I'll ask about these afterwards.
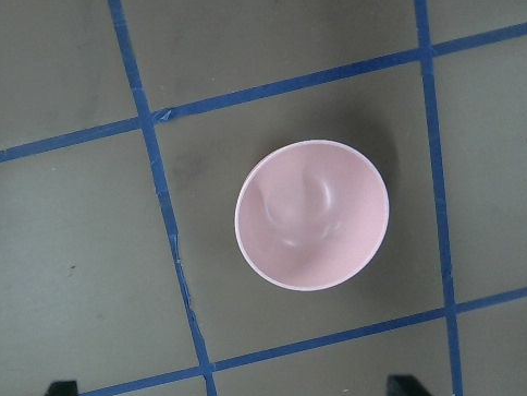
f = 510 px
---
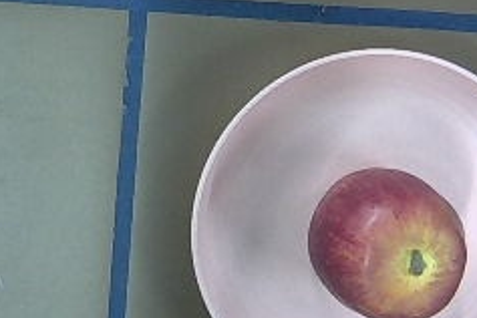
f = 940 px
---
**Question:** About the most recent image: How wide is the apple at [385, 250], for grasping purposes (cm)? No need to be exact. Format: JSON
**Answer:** {"estimate_cm": 8}

